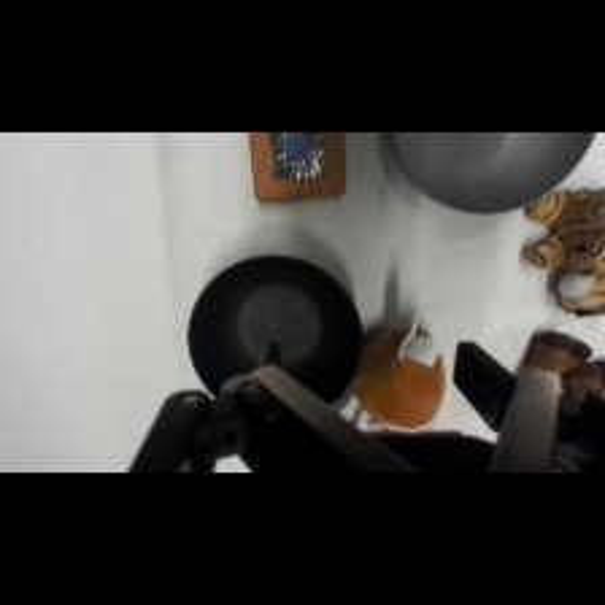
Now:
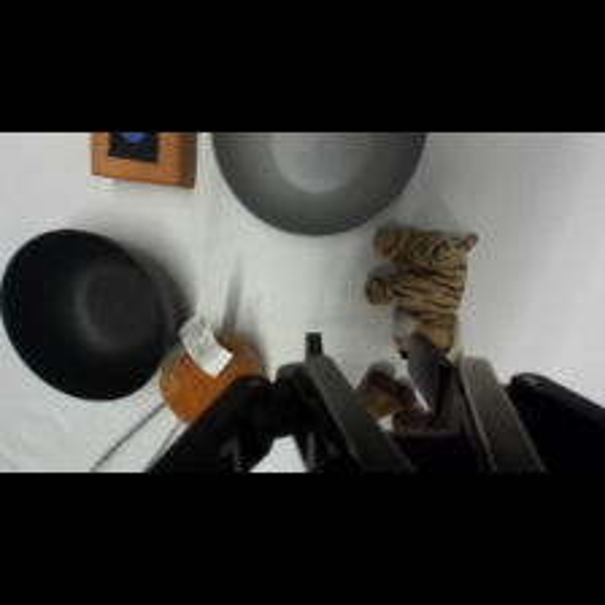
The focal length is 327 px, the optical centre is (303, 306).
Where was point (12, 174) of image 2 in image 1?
[155, 217]
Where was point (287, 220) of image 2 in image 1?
[464, 204]
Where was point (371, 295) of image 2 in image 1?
[543, 259]
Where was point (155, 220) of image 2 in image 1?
[306, 233]
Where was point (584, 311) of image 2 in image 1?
out of view
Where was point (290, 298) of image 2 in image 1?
[448, 281]
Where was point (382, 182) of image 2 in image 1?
[543, 150]
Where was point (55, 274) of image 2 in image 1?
[222, 305]
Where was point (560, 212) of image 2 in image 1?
out of view
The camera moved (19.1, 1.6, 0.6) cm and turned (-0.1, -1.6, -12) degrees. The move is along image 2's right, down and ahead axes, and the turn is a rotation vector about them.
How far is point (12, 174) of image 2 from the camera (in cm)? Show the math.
In image 1: (155, 217)
Lens distortion: small
Without the rotation = (155, 217) rotated by (0.1, 1.6, 12) degrees = (187, 190)
Disparity in x = 187 − 12 = 175 px
Pixels from centre = 187 − 303 = -116 px
Depth = (focal length × move right − pixels from centre × move ahead) ÷ disparity = (327 × 19.1 − (-116) × 0.6) ÷ 175 = (6245.7 − (-69.6)) ÷ 175 = 6315.3 ÷ 175 = 36.1 cm
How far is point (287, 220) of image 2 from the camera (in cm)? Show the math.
In image 1: (464, 204)
Lens distortion: small
Without the rotation = (464, 204) rotated by (0.1, 1.6, 12) degrees = (494, 239)
Disparity in x = 494 − 287 = 207 px
Pixels from centre = 494 − 303 = 191 px
Depth = (focal length × move right − pixels from centre × move ahead) ÷ disparity = (327 × 19.1 − 191 × 0.6) ÷ 207 = (6245.7 − 114.6) ÷ 207 = 6131.1 ÷ 207 = 29.6 cm
